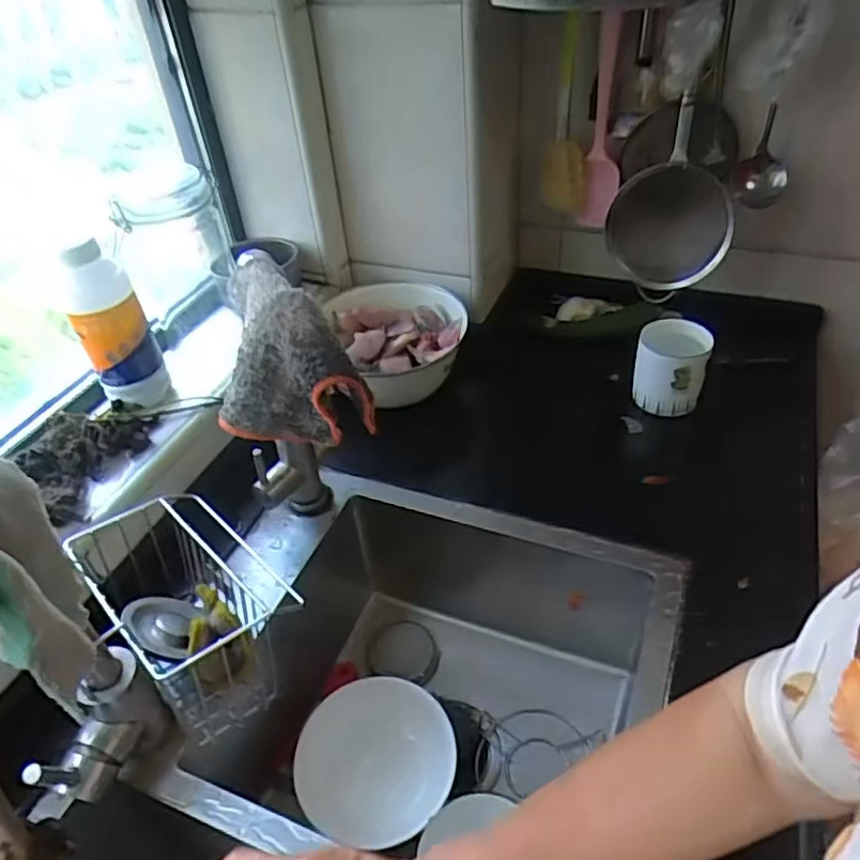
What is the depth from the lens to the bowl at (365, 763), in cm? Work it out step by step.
Opposite edges: (378, 676), (378, 849)
True span parallel to the image plane ≈ 16.3 cm
Span in the image = 849 - 676 = 173 px
Focal length ≈ 670 px
Depth = focal length × true span / span in the image = 670 × 16.3 / 173 = 63.1 cm
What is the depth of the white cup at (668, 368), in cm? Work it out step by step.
Opposite edges: (673, 318), (673, 417)
True span parallel to the image plane ≈ 11.6 cm
Span in the image = 417 - 318 = 99 px
Depth = focal length × true span / span in the image = 670 × 11.6 / 99 = 78.5 cm
